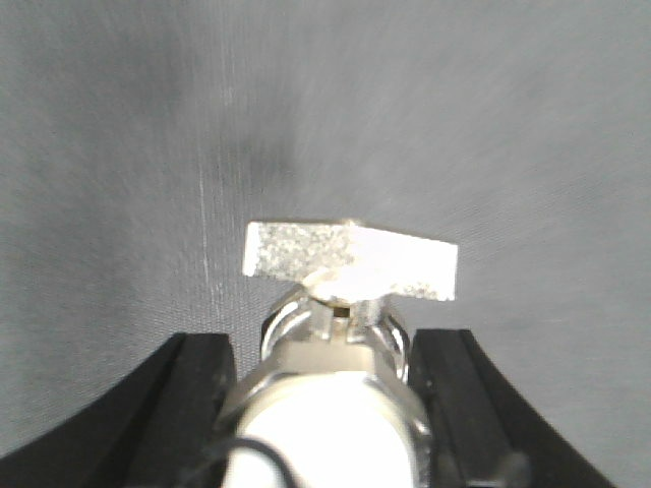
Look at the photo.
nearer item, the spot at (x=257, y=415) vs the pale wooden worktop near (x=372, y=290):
not in the image
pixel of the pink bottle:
not in the image
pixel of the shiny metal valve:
(x=349, y=262)
